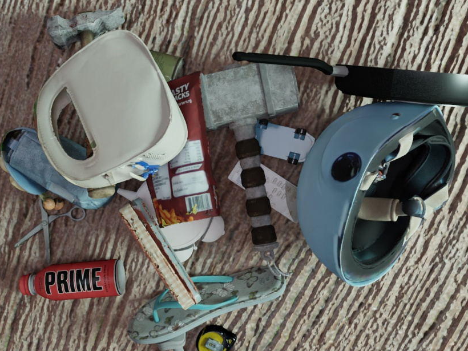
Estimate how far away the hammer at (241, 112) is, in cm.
79.2
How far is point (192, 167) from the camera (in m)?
0.729
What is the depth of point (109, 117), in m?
0.689
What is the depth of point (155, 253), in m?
0.762
